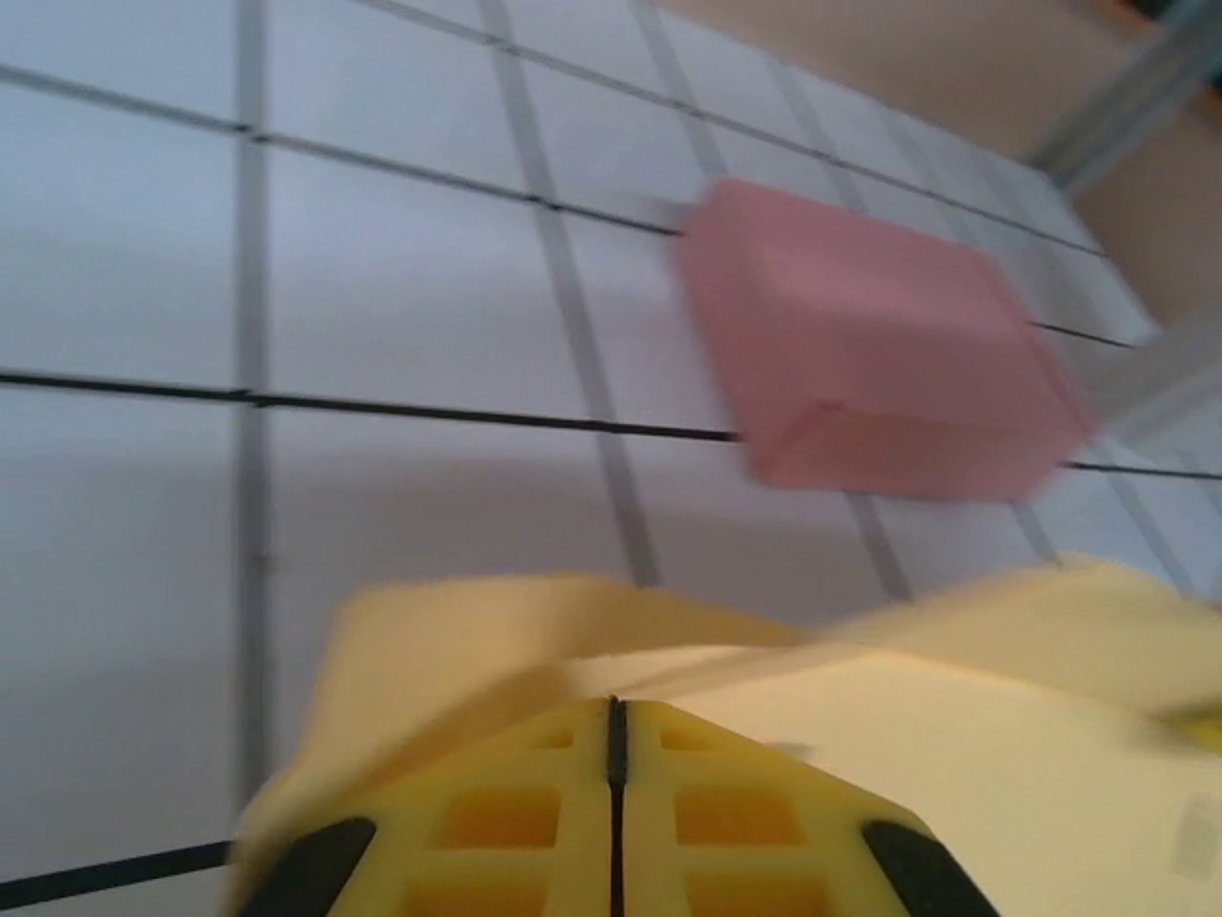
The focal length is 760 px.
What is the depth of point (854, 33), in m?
0.508
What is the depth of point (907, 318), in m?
0.272
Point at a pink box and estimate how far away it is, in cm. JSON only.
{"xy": [884, 363], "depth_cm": 24.7}
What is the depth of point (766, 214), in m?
0.266
